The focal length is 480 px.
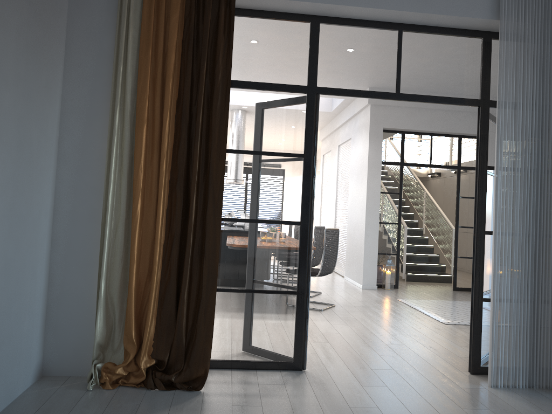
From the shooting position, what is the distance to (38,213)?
298cm

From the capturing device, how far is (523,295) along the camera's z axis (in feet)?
11.4

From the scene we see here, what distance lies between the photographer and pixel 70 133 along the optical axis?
327cm

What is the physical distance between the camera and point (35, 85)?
9.30 ft

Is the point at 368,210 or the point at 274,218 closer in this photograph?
the point at 274,218

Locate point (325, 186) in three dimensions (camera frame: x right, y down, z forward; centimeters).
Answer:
(120, -19, 1160)

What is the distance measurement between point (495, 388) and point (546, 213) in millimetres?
1327

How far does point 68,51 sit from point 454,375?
3672 millimetres

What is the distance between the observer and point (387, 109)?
8.04 metres

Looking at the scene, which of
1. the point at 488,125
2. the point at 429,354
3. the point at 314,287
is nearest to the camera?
the point at 488,125

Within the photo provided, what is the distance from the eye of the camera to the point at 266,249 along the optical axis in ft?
11.8

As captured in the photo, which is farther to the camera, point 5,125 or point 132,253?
point 132,253

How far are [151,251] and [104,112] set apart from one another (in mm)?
1014

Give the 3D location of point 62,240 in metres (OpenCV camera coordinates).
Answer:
(-1.45, 0.31, 3.24)

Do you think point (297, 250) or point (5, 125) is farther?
point (297, 250)

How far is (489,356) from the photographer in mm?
3455

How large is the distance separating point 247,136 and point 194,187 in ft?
2.19

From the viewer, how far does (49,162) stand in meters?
3.13

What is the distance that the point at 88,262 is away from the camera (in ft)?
10.7

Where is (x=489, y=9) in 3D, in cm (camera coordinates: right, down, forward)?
(160, -139, 359)

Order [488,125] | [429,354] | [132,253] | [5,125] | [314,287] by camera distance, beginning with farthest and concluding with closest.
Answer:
1. [314,287]
2. [429,354]
3. [488,125]
4. [132,253]
5. [5,125]

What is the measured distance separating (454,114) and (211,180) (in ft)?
20.3

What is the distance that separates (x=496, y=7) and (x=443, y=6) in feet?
1.36
